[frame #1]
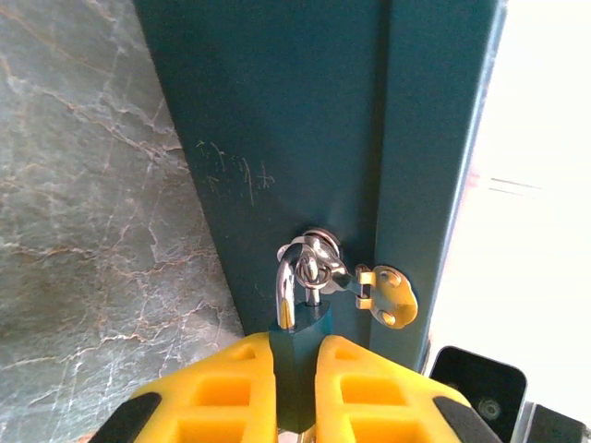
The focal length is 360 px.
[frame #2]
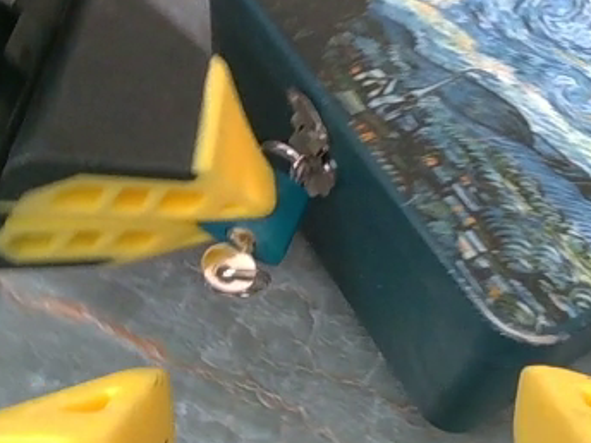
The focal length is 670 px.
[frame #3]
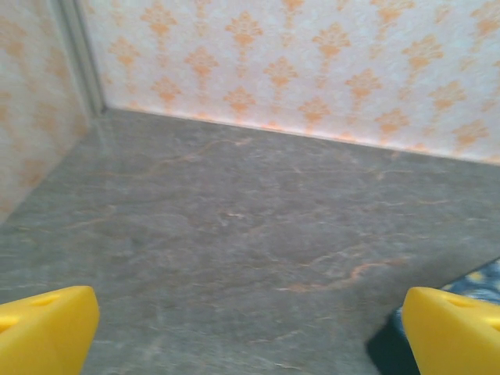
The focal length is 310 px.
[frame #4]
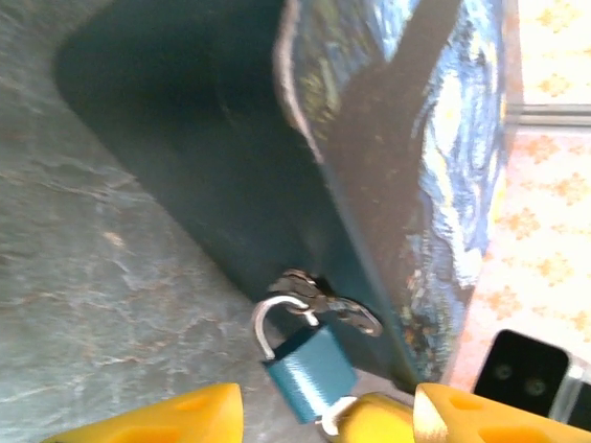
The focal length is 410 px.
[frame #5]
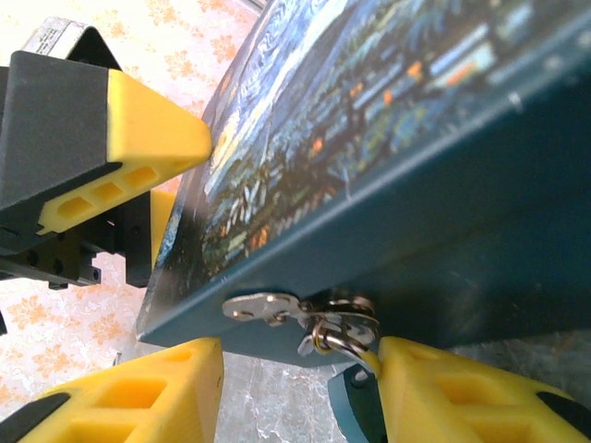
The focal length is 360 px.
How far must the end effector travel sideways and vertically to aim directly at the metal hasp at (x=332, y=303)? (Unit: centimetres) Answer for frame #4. Correction is 0.1 cm to the right and 0.7 cm up.
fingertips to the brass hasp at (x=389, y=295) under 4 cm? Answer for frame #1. yep
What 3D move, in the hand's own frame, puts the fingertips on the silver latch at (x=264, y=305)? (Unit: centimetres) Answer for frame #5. Move 0.8 cm to the left, 2.4 cm up and 1.0 cm back.
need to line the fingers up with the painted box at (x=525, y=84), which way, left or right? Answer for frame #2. Right, as far as I can tell.
